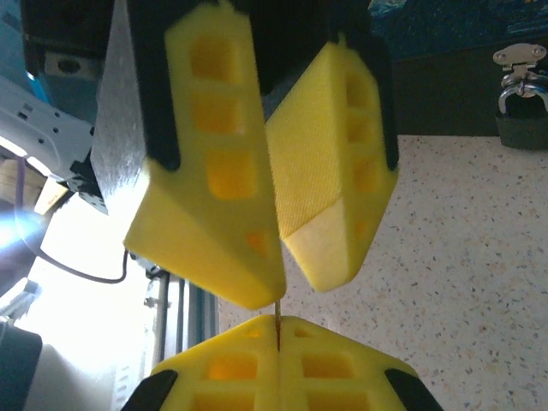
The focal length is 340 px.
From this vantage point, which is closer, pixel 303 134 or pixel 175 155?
pixel 175 155

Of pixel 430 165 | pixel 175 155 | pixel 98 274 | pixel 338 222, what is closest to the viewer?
pixel 175 155

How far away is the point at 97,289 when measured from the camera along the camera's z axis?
1.788ft

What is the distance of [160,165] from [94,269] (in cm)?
62.5

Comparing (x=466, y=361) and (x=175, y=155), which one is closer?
(x=175, y=155)

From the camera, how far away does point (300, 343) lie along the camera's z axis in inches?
2.88

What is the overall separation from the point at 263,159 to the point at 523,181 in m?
0.219

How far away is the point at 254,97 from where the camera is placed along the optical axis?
70 mm

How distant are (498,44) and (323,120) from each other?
14.9 centimetres

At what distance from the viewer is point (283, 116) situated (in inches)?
3.97

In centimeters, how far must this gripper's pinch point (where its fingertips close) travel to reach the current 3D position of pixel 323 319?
17.9

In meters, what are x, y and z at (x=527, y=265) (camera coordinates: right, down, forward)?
(0.147, 0.033, 0.193)

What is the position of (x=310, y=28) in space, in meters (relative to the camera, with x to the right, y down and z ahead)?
(0.009, -0.048, 0.089)

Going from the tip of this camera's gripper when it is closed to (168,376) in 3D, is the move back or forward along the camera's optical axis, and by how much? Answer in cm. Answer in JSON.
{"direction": "back", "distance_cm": 3.1}

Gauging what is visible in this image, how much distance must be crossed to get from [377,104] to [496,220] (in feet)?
0.554

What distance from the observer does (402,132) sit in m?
0.288

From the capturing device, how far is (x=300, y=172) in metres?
0.095

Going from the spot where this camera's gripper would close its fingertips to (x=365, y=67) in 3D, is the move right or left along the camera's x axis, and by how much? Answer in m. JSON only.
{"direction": "right", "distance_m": 0.024}

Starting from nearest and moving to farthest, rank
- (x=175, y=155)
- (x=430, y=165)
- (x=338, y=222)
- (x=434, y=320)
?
(x=175, y=155) → (x=338, y=222) → (x=434, y=320) → (x=430, y=165)

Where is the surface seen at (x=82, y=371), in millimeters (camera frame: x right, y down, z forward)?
(-266, 224, 457)

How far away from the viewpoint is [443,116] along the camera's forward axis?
0.244m

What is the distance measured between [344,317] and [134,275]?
0.343m

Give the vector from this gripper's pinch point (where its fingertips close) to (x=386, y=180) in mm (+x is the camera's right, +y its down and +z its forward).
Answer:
(30, -43, 1)

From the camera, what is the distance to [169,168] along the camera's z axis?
2.24 inches

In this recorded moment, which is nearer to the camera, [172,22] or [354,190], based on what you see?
[172,22]

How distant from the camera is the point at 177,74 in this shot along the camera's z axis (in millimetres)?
61

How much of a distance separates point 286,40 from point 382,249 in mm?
195
